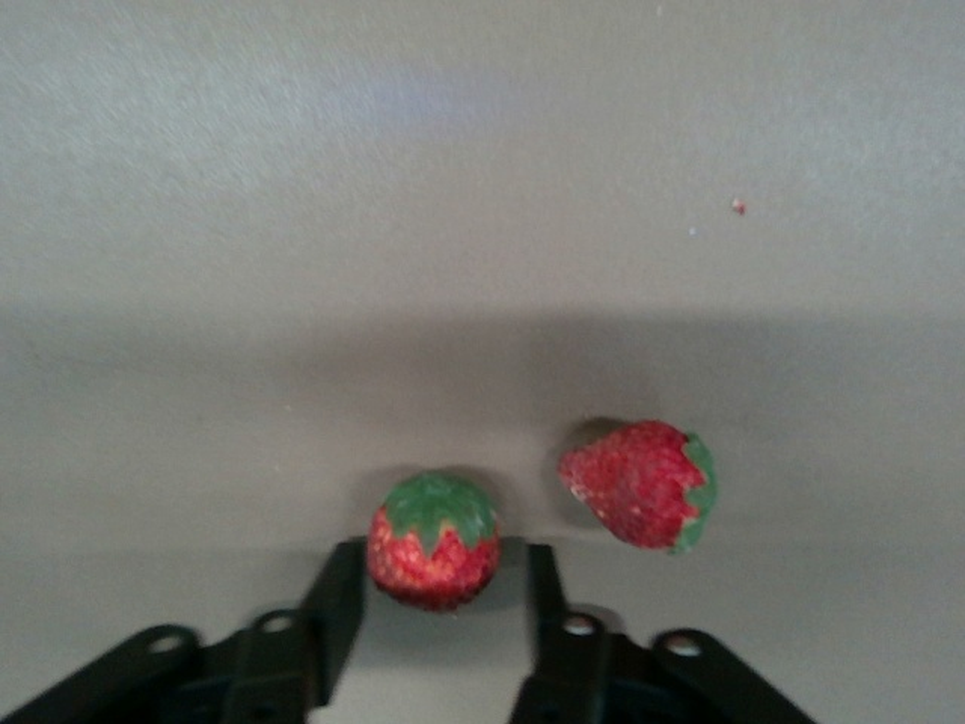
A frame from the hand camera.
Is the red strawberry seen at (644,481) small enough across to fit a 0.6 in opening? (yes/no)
no
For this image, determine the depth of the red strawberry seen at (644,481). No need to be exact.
0.13 m
